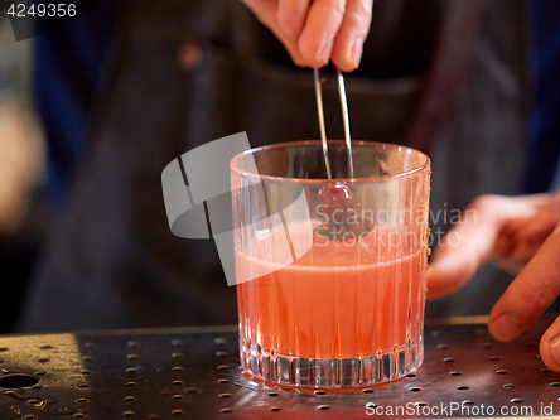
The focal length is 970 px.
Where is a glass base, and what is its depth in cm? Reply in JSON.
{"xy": [332, 367], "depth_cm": 39.7}
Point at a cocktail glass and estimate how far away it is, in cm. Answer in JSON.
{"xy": [329, 262], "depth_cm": 39.3}
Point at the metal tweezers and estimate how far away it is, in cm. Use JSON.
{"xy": [343, 116], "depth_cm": 42.8}
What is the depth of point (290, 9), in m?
0.442
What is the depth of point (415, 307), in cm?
41.7
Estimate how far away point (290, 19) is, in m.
0.445
